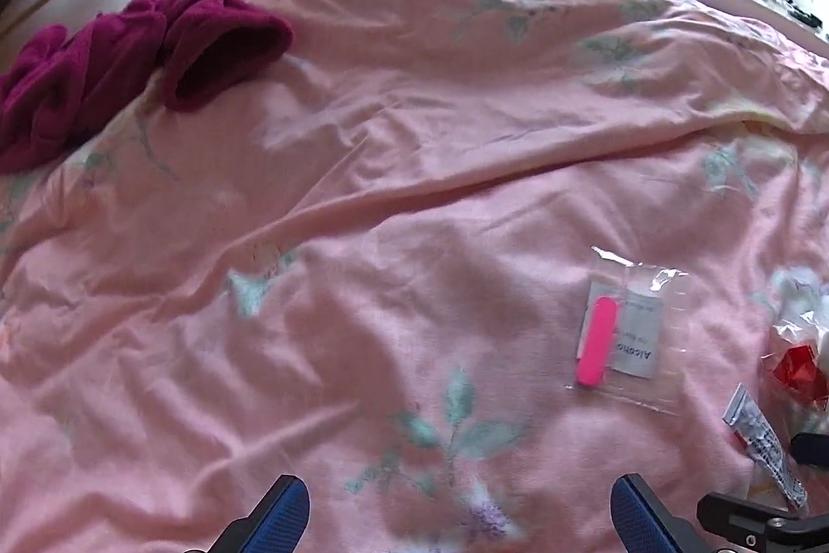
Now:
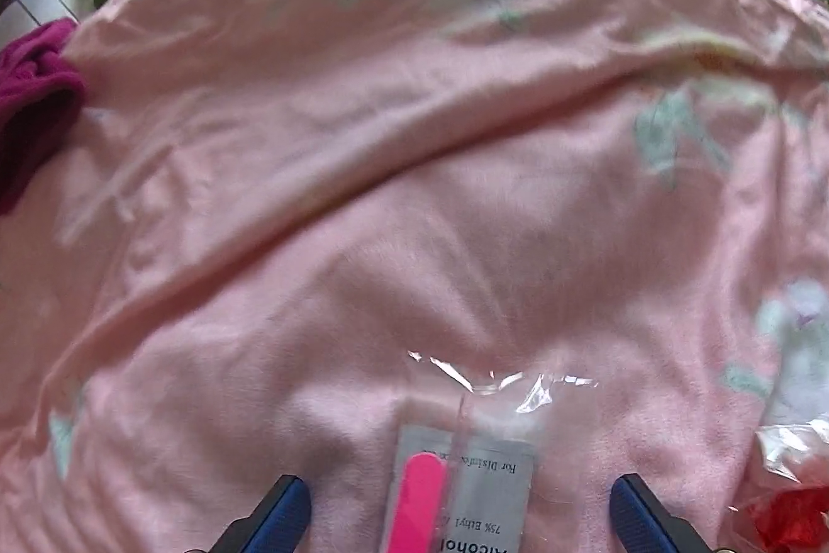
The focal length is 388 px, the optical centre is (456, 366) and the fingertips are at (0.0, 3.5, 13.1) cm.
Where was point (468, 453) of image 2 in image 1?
[628, 300]
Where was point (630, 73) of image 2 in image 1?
[702, 129]
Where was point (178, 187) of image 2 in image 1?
[404, 132]
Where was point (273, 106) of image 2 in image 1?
[471, 100]
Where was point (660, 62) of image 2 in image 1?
[721, 124]
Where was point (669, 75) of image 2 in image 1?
[725, 134]
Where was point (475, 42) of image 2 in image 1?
[606, 92]
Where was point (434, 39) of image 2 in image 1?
[579, 84]
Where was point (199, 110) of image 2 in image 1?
[399, 86]
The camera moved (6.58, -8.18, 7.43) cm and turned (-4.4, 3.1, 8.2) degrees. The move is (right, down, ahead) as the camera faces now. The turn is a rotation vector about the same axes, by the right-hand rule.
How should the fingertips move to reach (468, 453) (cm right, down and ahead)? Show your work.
Same point in image 1: (628, 300)
Lens distortion: small
With the camera's turn undone = (628, 300) rotated by (4.4, -3.1, -8.2) degrees = (593, 248)
Shift in y = 248 - 453 = -205 px
Pixels from centre = 248 - 366 = -118 px
Depth = (focal length · move down - pixels from centre · move ahead) / shift = (388 · (-8.18) - (-118) · 7.43) / (-205) = (-3173.84 - (-876.74)) / (-205) = -2297.1 / (-205) = 11.2 cm
Right of the camera = (x - centre x) · depth / focal length = (468 - 456) · 11.2 / 388 = 0.3 cm
Down from the camera = (y - centre y) · depth / focal length = (453 - 366) · 11.2 / 388 = 2.5 cm
Offset = (right, down, depth) - fingertips = (0.3, 2.5, 11.2) - (0.0, 3.5, 13.1) = (0.3, -1.0, -1.9) cm
Is that point where the fingertips would close? maybe
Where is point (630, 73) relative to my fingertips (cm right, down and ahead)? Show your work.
Same point in image 1: (702, 129)
Lens distortion: too large to triangulate
Estimated depth ≈ 13.8 cm
Right of the camera ≈ 8.7 cm
Down from the camera ≈ -14.7 cm
Offset = (right, down, depth) - fingertips = (8.7, -14.7, 13.8) - (0.0, 3.5, 13.1) = (8.7, -18.2, 0.7) cm
Is that point where the fingertips would close? no
